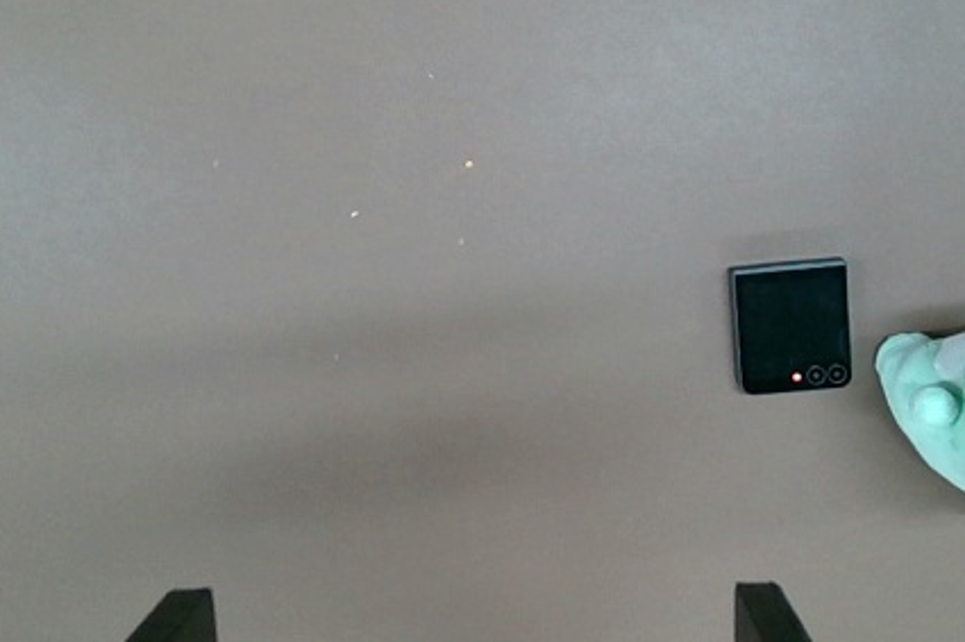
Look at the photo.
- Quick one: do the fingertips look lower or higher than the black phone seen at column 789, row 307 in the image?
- Lower
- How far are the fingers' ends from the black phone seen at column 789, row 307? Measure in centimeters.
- About 43.5 cm
